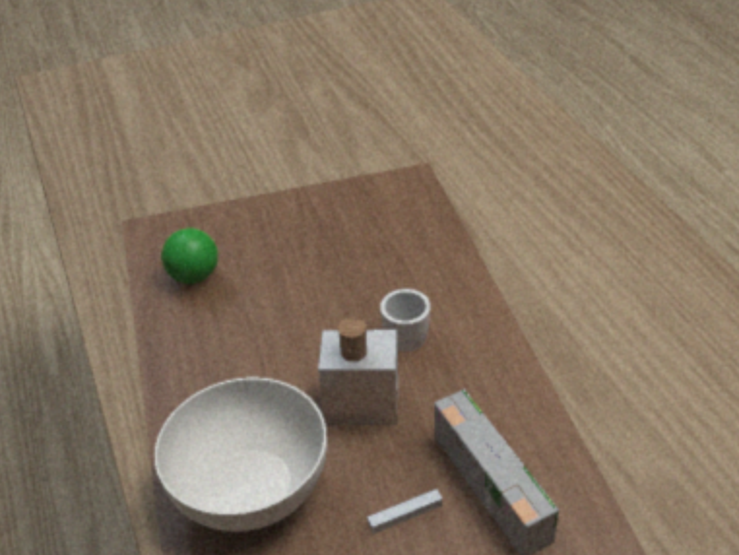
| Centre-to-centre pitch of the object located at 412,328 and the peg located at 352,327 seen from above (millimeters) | 98 mm |
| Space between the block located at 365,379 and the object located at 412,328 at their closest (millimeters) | 40 mm |
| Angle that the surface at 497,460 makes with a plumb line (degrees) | 90 degrees |
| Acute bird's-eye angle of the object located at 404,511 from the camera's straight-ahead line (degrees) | 69 degrees |
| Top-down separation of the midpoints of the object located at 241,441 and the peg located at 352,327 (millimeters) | 119 mm |
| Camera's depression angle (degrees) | 42 degrees |
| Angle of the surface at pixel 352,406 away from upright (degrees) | 0 degrees |
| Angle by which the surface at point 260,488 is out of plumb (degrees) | 90 degrees |
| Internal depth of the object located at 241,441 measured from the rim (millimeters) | 54 mm |
